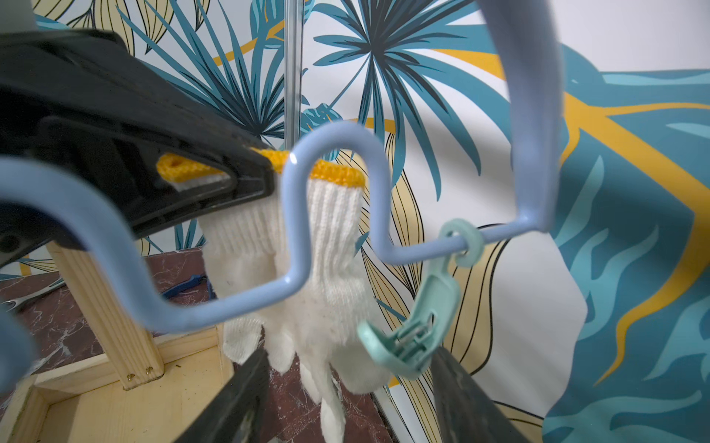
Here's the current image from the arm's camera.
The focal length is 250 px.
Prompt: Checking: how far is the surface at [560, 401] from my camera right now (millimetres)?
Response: 213 mm

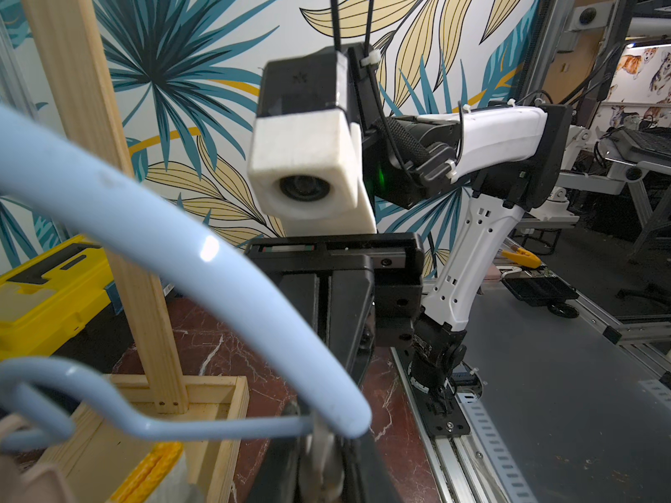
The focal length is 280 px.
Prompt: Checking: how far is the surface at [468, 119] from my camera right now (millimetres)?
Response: 286 mm

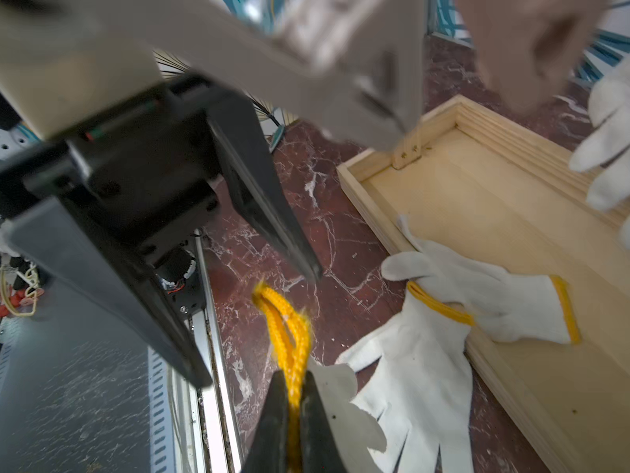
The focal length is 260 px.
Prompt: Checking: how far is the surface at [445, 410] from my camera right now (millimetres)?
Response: 297 mm

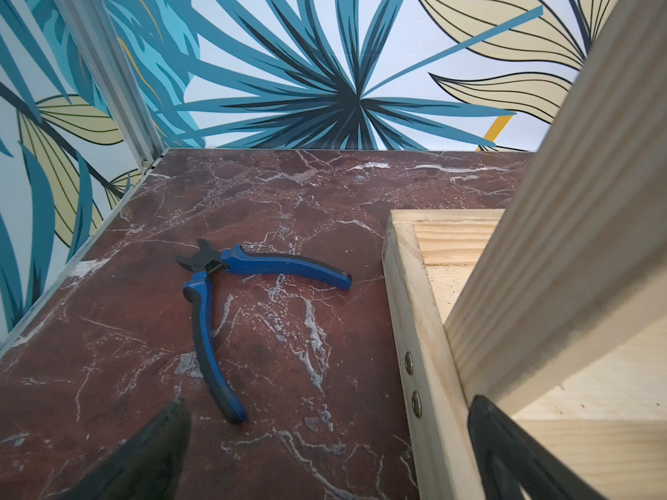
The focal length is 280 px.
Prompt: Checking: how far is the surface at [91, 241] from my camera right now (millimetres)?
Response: 272 mm

